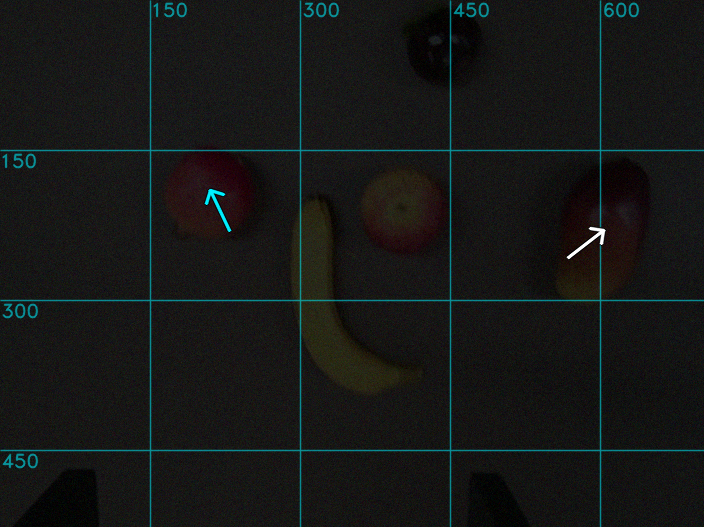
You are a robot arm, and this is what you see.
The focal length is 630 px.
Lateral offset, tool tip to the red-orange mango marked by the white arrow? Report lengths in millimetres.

232 millimetres right.

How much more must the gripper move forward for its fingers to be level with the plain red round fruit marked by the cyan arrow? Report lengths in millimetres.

367 millimetres.

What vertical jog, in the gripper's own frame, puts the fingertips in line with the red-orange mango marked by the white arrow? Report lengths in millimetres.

62 millimetres up.

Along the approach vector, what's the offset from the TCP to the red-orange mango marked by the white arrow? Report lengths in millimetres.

339 millimetres.

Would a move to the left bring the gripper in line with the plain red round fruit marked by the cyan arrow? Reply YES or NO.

YES.

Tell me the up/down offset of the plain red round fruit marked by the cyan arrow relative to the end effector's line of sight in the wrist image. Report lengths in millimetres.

93 millimetres up.

